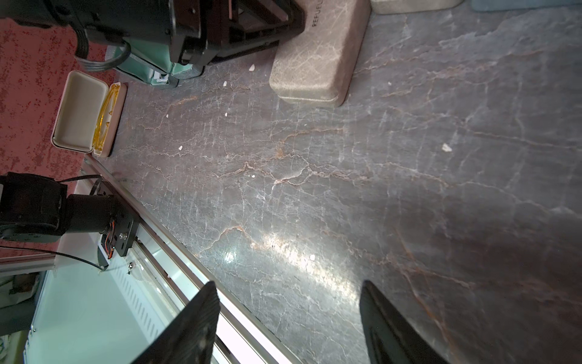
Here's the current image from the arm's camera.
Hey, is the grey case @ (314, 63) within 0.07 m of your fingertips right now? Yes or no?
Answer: no
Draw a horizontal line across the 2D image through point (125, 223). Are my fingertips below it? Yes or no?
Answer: yes
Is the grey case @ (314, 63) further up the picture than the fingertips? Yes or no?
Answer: yes
